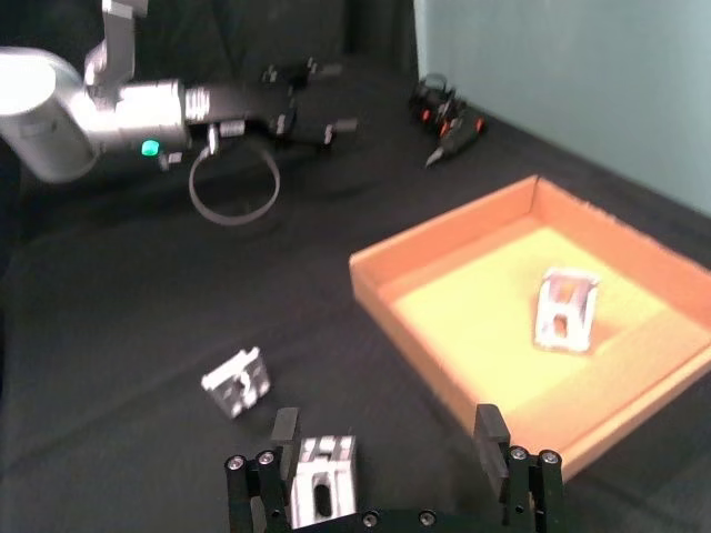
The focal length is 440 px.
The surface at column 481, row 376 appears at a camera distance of 11.8 inches.
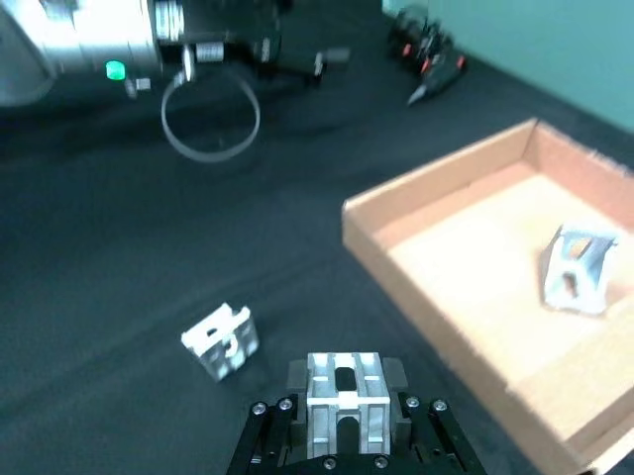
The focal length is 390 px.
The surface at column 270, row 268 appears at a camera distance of 11.5 inches.
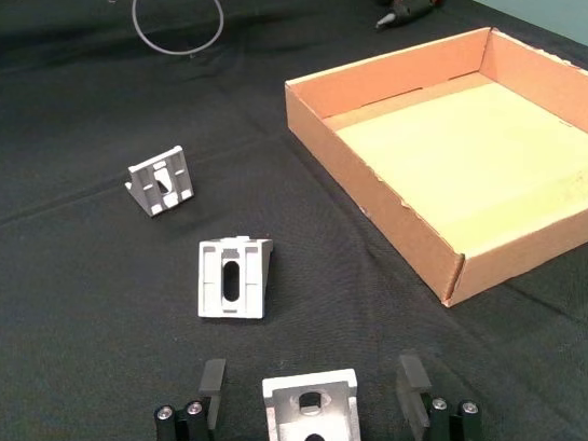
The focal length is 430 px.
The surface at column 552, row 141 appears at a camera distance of 12.8 inches.
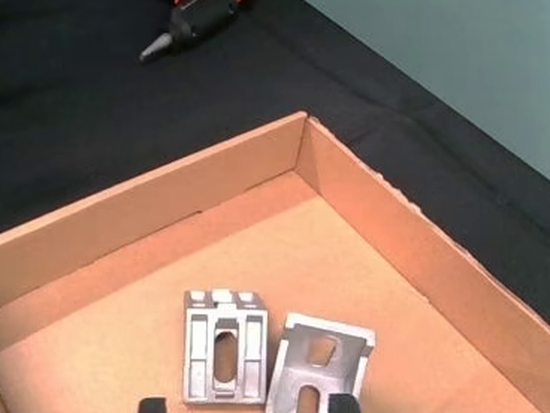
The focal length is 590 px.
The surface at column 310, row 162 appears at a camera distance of 13.1 inches.
